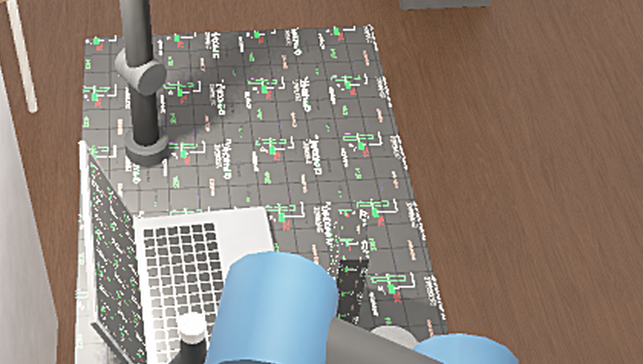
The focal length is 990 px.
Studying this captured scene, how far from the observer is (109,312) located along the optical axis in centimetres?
125.5

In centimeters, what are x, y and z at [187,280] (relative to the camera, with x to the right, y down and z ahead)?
(-19.9, 14.7, 146.7)

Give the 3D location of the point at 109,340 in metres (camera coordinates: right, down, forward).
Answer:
(-0.266, 0.199, 1.225)

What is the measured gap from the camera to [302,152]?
1.681 metres

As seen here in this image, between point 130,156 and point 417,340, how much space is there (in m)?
0.564

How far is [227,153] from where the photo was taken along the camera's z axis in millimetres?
1666

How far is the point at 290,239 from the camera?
155.2 cm

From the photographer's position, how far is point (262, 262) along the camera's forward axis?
2.834ft

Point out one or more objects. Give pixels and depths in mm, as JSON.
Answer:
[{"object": "box", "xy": [349, 262], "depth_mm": 1321}]

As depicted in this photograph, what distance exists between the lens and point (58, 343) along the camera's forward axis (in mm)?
2476

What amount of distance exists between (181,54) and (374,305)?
2.095 ft

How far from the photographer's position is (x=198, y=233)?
1.531m

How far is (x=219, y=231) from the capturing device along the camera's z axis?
153.6 centimetres
